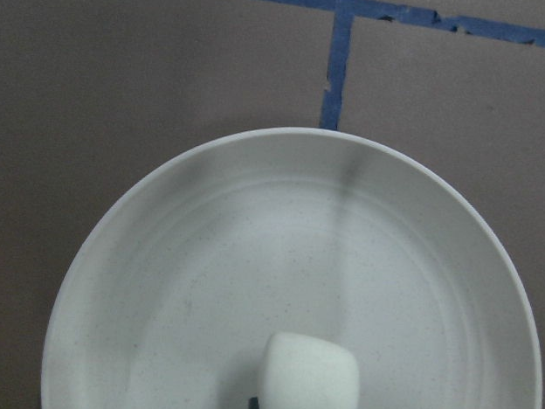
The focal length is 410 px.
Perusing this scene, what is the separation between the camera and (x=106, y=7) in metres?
0.205

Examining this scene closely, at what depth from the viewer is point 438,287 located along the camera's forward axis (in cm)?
18.9

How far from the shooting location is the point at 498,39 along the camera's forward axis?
0.691ft

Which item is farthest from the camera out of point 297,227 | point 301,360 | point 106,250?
point 297,227

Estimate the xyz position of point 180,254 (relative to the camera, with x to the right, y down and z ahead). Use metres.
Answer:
(-0.042, 0.023, 0.187)

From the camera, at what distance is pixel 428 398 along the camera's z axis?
186 mm

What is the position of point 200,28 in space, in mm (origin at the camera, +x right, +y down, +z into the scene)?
(-36, -89, 206)

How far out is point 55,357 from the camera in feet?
0.536

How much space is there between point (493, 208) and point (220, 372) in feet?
0.502

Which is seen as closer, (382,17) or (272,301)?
(272,301)

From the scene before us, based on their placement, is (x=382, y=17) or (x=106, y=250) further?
(x=382, y=17)

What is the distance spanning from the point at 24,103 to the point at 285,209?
138 mm

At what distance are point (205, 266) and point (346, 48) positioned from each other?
0.129 metres

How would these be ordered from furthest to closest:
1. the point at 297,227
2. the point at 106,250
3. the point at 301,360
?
1. the point at 297,227
2. the point at 106,250
3. the point at 301,360

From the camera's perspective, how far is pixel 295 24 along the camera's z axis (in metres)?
0.208

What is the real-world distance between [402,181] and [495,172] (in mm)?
58

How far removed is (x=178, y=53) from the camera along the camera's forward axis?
0.668ft

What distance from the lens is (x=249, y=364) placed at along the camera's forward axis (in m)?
0.186

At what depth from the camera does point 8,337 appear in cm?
18.7

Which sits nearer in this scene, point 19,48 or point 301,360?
point 301,360

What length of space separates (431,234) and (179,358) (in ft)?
0.421

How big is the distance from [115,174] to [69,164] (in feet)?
0.075

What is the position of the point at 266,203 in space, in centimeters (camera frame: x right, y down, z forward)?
(-0.3, -0.1, 19.2)
